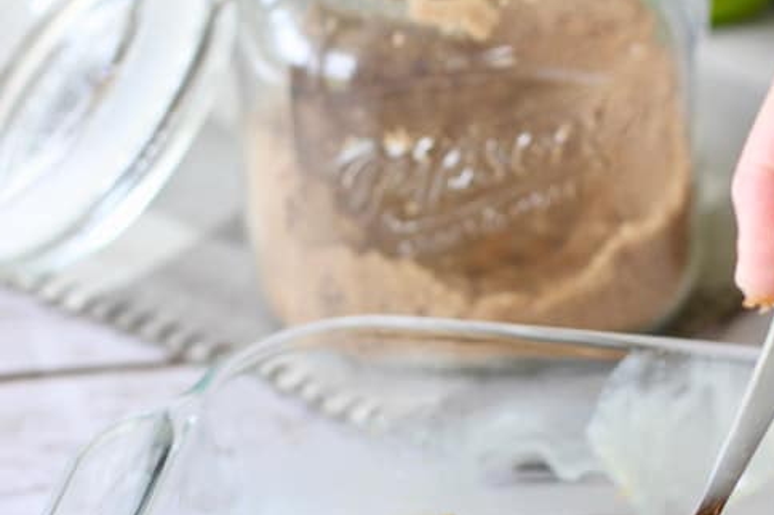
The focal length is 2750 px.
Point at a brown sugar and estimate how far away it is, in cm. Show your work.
Location: (472, 154)
Opposite edges: (251, 144), (690, 167)
Size in the image = sqrt((690 - 251)^2 + (167 - 144)^2) = 440 px
True size ≈ 10.1 cm
Distance = focal length * true size / size in the image = 2750 * 10.1 / 440 = 63.1 cm
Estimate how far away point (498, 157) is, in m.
0.63
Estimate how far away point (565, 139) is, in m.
0.63
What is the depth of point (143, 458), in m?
0.56
